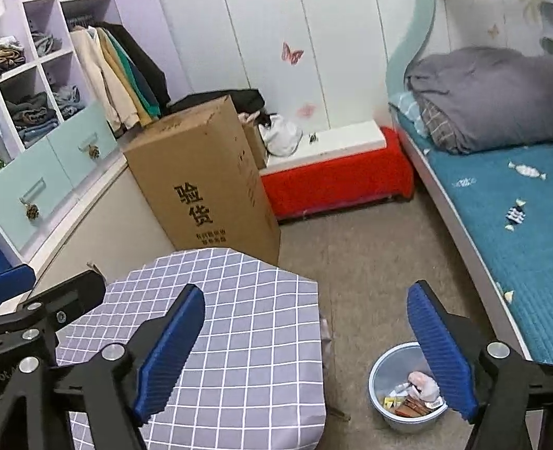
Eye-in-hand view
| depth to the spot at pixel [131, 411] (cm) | 6.3 |
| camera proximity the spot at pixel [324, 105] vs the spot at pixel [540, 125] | spot at pixel [540, 125] |
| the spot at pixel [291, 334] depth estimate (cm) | 47.7 |
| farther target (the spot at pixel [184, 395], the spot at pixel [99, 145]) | spot at pixel [99, 145] |
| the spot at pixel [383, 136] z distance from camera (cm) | 163.6 |
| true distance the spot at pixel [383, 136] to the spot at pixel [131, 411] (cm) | 176.9 |
